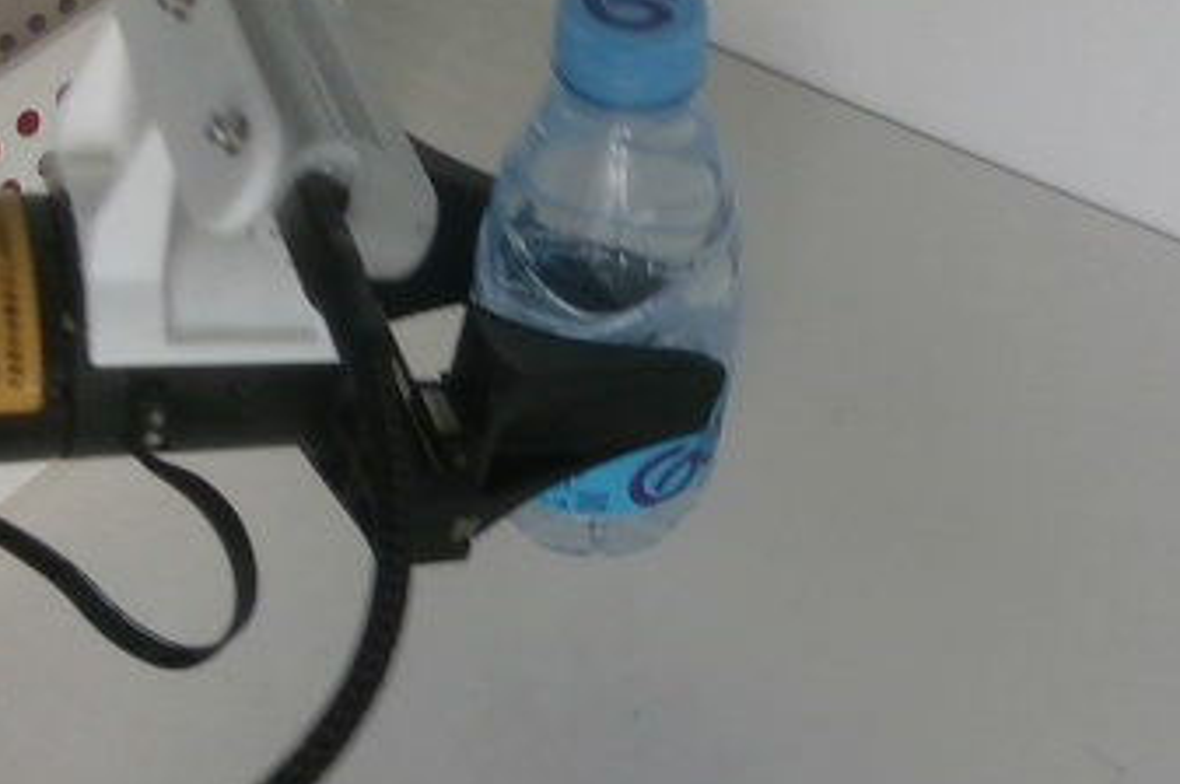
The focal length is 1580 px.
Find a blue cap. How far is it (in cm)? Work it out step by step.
Position in the image: (632, 8)
Endpoints: (554, 38), (705, 38)
Apparent span = 705 − 554 = 151 px
Real span ≈ 2.9 cm
Depth = focal length × real span / apparent span = 1580 × 2.9 / 151 = 30.3 cm
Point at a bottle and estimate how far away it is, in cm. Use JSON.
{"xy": [611, 225], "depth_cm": 32.4}
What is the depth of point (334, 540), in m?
0.547
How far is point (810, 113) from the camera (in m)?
0.672
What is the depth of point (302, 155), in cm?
27.7
